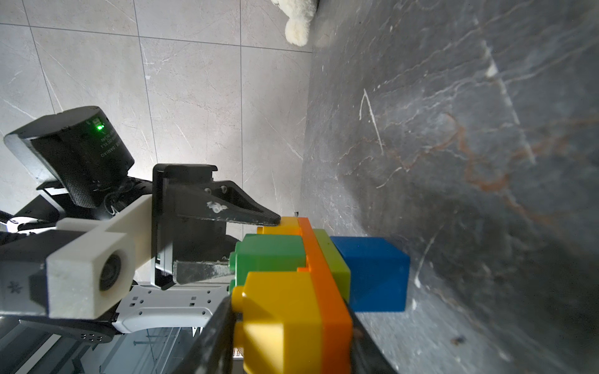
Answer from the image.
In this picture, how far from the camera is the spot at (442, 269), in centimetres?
9.8
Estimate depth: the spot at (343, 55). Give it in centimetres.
24.5
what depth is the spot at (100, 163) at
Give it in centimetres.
17.5
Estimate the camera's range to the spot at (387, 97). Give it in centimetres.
15.0
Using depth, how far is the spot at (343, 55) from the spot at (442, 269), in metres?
0.232
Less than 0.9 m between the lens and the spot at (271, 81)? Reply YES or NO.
YES
